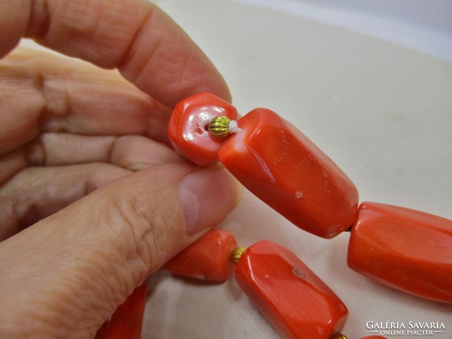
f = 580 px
how far away is the barrel-shaped coral bead located at (290, 174) from the camera in this shot
A rough figure will do. Tell me briefly.
Answer:
The barrel-shaped coral bead located at (290, 174) sits 0.11 m from the camera.
What's the physical length of the barrel-shaped coral bead located at (290, 174)? A rough figure will do. Tell me briefly.
Answer:
The estimated length of the barrel-shaped coral bead located at (290, 174) is 0.03 m.
